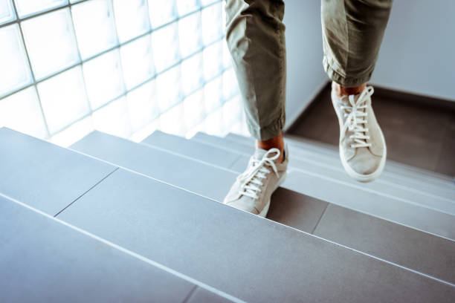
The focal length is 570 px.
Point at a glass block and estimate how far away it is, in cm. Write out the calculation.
Location: (50, 42)
Edges: (48, 75), (50, 12)
Apparent span = √((50 - 48)² + (75 - 12)²) = 63 px
Actual span ≈ 16.9 cm
Distance = focal length × actual span / apparent span = 570 × 16.9 / 63 = 152.9 cm
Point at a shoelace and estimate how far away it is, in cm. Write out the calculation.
Location: (356, 118)
Edges: (355, 148), (366, 87)
Apparent span = √((366 - 355)² + (148 - 87)²) = 62 px
Actual span ≈ 15.8 cm
Distance = focal length × actual span / apparent span = 570 × 15.8 / 62 = 145.3 cm
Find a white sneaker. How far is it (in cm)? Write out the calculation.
Location: (360, 136)
Edges: (352, 95), (368, 181)
Apparent span = √((368 - 352)² + (181 - 95)²) = 87 px
Actual span ≈ 22.3 cm
Distance = focal length × actual span / apparent span = 570 × 22.3 / 87 = 146.1 cm
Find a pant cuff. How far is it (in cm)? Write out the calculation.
Location: (343, 78)
Edges: (324, 69), (365, 82)
Apparent span = √((365 - 324)² + (82 - 69)²) = 43 px
Actual span ≈ 10.5 cm
Distance = focal length × actual span / apparent span = 570 × 10.5 / 43 = 139.2 cm
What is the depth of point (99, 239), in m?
1.05
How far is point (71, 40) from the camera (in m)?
1.59
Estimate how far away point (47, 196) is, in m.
1.14
